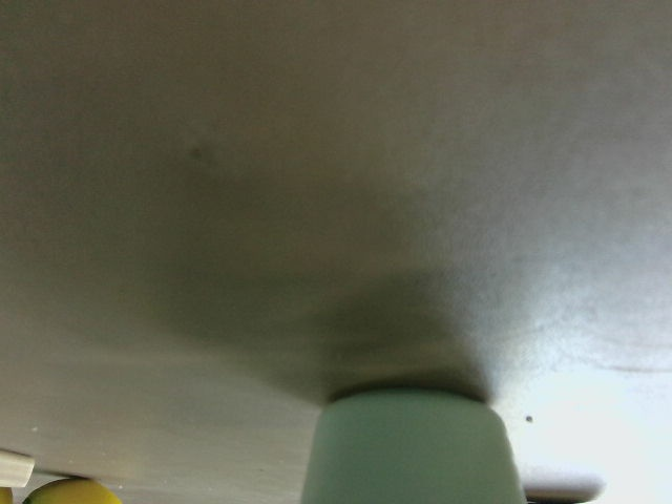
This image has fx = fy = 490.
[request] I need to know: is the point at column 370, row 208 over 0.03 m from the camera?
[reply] yes
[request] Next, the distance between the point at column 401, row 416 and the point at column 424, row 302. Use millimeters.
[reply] 53 mm
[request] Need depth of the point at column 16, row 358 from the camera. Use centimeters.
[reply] 13.0 cm
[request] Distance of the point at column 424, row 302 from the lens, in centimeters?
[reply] 8.9 cm
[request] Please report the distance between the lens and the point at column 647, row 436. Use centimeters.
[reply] 16.9 cm
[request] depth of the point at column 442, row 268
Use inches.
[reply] 3.1 in
